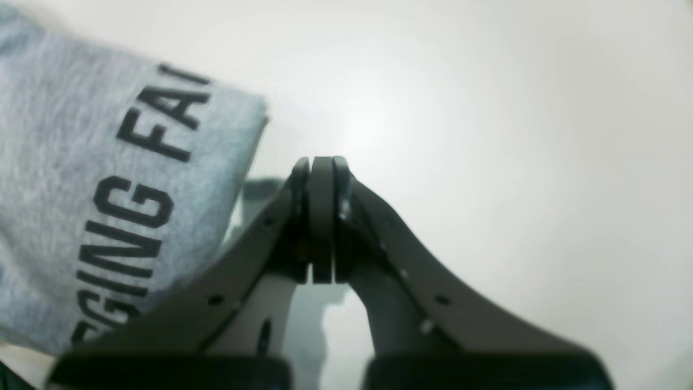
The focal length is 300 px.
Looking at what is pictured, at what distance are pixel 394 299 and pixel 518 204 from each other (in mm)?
189

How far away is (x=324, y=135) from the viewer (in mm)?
199

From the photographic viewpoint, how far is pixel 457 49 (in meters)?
0.197

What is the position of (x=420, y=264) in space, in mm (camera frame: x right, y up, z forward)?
(17, -16, 68)

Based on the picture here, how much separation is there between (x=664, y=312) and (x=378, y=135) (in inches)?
10.99

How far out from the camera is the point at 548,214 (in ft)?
0.720

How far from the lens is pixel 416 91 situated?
200 mm

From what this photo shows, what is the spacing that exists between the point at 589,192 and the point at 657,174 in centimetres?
5.7

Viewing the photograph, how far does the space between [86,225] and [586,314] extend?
13.49 inches

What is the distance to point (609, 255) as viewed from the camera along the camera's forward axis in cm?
22.8

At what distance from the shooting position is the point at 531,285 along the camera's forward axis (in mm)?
226

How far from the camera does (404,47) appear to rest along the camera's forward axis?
0.196 m

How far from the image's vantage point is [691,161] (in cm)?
22.2

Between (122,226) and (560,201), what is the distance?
0.281 m

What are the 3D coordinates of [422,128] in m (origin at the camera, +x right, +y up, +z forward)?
(0.052, 0.046, 0.203)

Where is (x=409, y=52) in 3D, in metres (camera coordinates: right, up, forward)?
(0.041, 0.094, 0.196)

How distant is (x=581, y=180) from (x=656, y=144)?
64 mm

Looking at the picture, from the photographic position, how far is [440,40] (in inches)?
7.73
